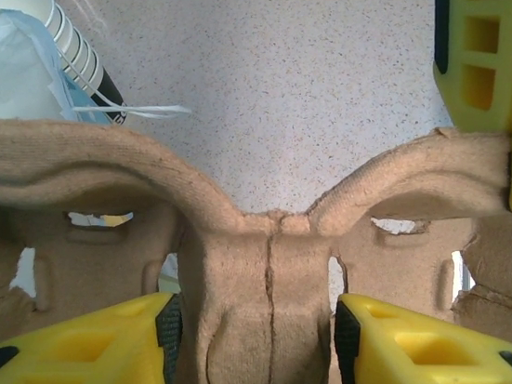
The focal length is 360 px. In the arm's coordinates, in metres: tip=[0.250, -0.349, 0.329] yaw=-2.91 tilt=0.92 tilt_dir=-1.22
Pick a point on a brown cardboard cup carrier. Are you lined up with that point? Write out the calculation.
Brown cardboard cup carrier: at (256, 344)
Spot straight below the gripper: (255, 311)
Error right in the picture ≈ 0.002 m
Error up in the picture ≈ -0.008 m
Picture right, in the arm's axes = (cos(yaw), sin(yaw)) = (cos(-2.91), sin(-2.91)) = (-0.973, -0.230)
Picture up, in the arm's axes = (-sin(yaw), cos(yaw)) = (0.230, -0.973)
Move = error right · picture right + error up · picture up = 0.002 · (-0.973, -0.230) + (-0.008) · (0.230, -0.973) = (-0.004, 0.007) m
New position = tip + move = (0.250, -0.349) + (-0.004, 0.007) = (0.246, -0.342) m
Length of the move = √((-0.004)² + 0.007²) = 0.008 m
Lined up (within 0.02 m)? 0.008 < 0.02, so yes
